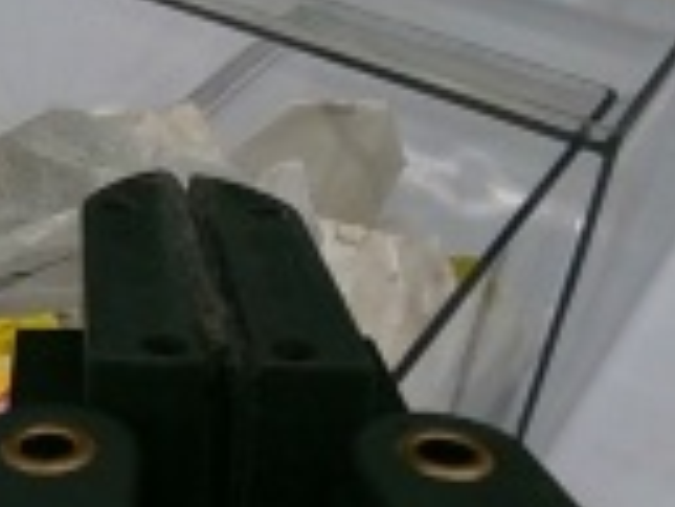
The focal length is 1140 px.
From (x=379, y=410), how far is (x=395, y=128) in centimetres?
15.1

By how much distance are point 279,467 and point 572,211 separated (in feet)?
0.412

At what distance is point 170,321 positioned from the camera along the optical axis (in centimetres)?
8.5

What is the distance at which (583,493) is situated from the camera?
10.87 inches

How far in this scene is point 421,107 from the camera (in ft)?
0.763

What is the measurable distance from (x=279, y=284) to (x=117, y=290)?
0.043ft

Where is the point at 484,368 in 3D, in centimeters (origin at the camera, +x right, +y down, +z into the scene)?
(2.5, 2.0, 21.2)

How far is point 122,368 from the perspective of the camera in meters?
0.079

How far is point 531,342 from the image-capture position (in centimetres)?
21.8

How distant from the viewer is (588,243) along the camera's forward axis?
0.202 m

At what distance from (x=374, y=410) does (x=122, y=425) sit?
0.019 metres

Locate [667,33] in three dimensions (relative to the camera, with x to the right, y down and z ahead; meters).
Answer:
(0.095, -0.066, 0.366)

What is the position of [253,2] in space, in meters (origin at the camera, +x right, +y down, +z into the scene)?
(-0.016, -0.047, 0.215)

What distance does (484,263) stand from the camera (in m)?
0.176

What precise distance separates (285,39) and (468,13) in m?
0.200

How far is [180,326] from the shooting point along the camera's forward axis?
84mm

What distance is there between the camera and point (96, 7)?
229 mm
